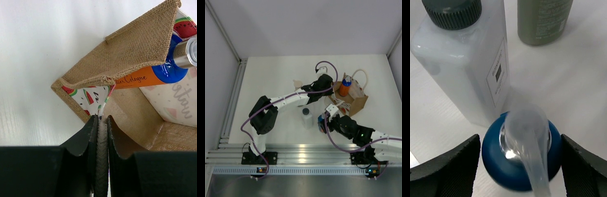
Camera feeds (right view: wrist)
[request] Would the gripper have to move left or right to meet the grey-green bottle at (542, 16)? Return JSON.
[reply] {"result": "right"}
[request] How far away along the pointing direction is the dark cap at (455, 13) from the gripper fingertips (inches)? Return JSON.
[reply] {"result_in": 1.6}
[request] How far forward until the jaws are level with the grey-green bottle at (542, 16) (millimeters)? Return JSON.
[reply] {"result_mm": 188}
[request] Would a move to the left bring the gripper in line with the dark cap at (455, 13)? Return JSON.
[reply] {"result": true}
